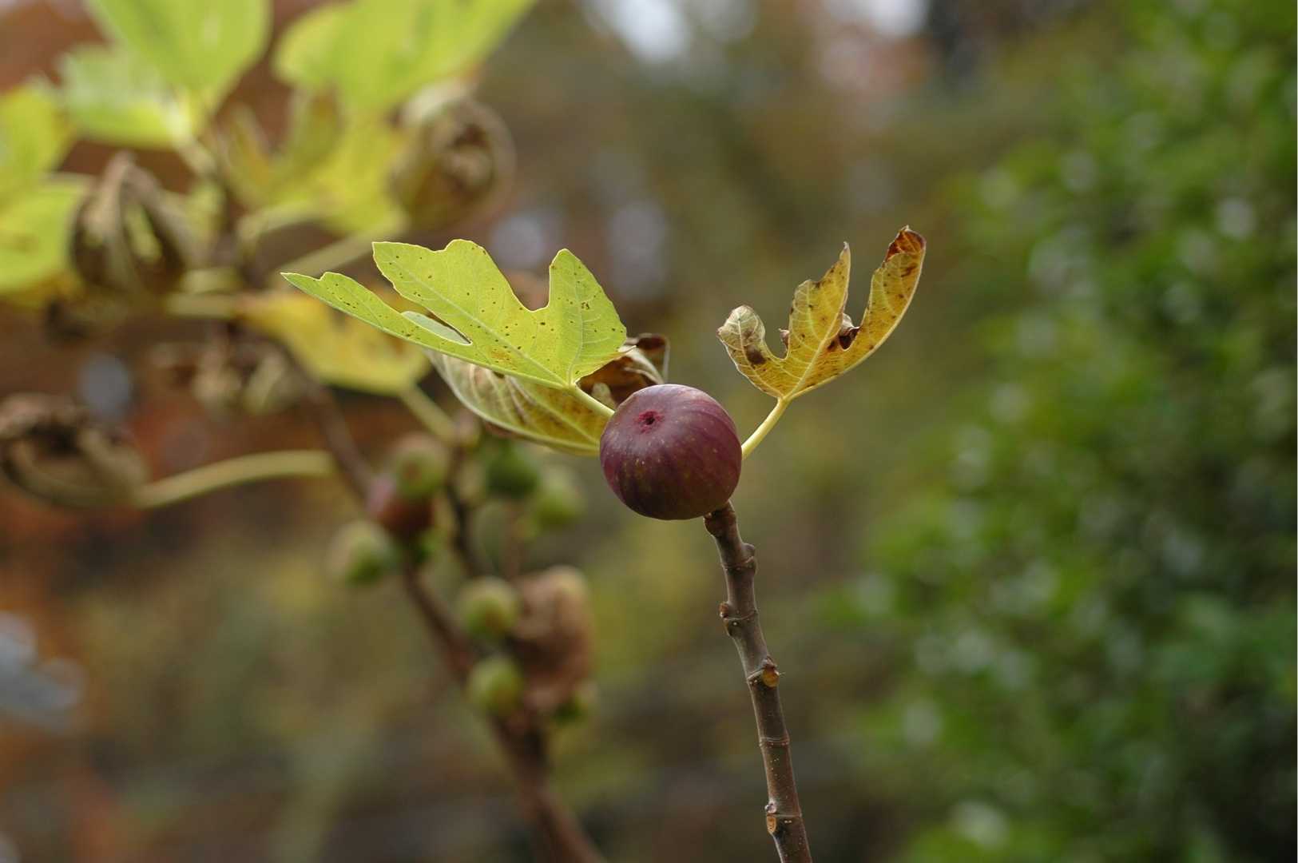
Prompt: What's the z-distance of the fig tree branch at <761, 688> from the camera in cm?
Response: 40.9 cm

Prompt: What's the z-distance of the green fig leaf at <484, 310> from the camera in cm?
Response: 44.1 cm

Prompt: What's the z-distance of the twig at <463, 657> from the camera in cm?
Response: 78.9 cm

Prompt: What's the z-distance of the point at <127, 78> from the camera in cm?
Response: 81.7 cm

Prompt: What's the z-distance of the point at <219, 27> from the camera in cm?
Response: 75.0 cm

